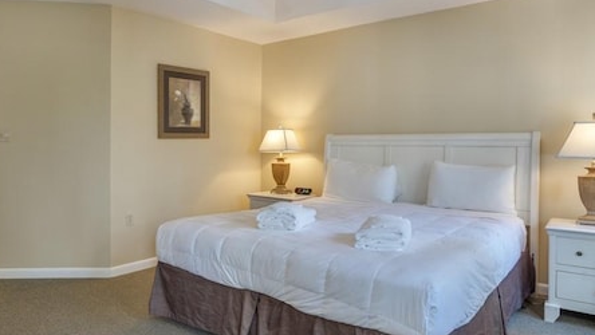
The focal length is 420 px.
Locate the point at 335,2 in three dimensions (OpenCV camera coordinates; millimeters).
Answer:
(371, -1606, 4010)

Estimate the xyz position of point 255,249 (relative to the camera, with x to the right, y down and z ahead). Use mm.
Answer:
(-239, 467, 2437)

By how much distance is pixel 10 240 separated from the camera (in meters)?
4.02

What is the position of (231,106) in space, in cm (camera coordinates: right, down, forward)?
(-81, -75, 517)

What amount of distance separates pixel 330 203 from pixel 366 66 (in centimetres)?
160

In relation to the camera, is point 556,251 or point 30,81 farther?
point 30,81

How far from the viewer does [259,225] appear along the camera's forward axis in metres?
2.74

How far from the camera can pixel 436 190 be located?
3.66 m

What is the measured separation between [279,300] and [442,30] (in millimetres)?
3023

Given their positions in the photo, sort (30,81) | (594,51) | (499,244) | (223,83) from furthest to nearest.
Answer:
(223,83), (30,81), (594,51), (499,244)

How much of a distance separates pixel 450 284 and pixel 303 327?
0.81 meters

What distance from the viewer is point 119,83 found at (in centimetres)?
408

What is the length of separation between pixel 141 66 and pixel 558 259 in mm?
4001

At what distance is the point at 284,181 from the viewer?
4927 mm

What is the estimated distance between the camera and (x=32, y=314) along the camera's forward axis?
318 cm

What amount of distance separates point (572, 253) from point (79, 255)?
4147 mm

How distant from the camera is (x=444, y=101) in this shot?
4.02 m

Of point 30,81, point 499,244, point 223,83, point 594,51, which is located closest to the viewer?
point 499,244

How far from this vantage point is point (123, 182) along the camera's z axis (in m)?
4.19

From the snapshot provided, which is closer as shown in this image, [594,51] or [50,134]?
[594,51]

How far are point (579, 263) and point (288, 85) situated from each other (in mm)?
3534

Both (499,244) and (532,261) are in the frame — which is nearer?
(499,244)

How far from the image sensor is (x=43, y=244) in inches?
160
